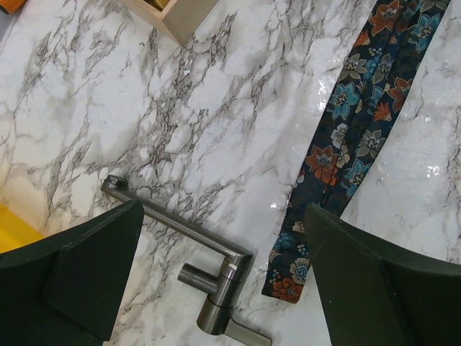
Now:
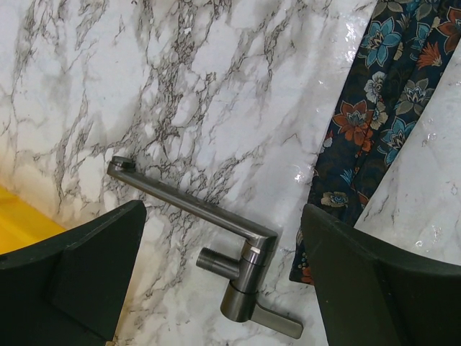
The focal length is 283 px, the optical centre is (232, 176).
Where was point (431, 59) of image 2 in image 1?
[383, 115]
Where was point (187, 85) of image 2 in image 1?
[182, 117]
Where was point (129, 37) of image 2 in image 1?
[134, 72]
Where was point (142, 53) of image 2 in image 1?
[145, 87]
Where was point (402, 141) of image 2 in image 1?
[360, 179]
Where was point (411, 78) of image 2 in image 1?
[368, 128]
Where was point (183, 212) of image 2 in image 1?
[169, 229]
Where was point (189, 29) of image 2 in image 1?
[188, 71]
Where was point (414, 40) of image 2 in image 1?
[371, 99]
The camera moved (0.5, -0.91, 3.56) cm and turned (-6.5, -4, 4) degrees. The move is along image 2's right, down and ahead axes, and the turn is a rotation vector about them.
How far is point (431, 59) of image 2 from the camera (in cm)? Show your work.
In image 1: (383, 115)
Lens distortion: small
Corrected for the turn = (383, 115) rotated by (6.5, 4, -4) degrees = (409, 65)
Parallax in x = 409 - 431 = -22 px
Pixels from centre = 409 - 232 = 177 px
Depth = (focal length × move right - pixels from centre × move ahead) / parallax = (283 × 0.5 - 177 × 3.56) / (-22) = (141.5 - 630.12) / (-22) = -488.62 / (-22) = 22.2 cm
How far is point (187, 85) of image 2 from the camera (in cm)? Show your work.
In image 1: (182, 117)
Lens distortion: small
Corrected for the turn = (182, 117) rotated by (6.5, 4, -4) degrees = (196, 86)
Parallax in x = 196 - 187 = 9 px, too small to triangulate
Depth ≈ 29.6 cm
